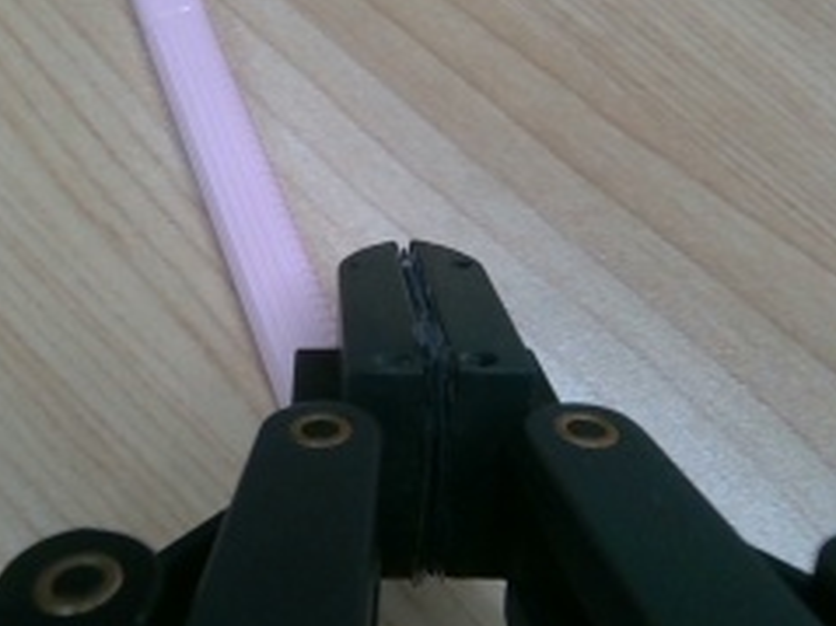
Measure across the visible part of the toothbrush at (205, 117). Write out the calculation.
Real size ≈ 1.3 cm
Endpoints: (176, 128), (241, 104)
Size in pixels = √((241 − 176)² + (128 − 104)²) = 69 px
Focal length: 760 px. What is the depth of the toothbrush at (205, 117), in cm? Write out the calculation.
Distance from the camera = focal length × real size / size in pixels = 760 × 1.3 / 69 = 14.3 cm
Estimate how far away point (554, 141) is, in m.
0.13
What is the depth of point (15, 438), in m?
0.12
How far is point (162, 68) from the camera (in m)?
0.14
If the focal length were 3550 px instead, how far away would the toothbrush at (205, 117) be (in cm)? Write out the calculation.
Distance from the camera = focal length × real size / size in pixels = 3550 × 1.3 / 69 = 66.9 cm
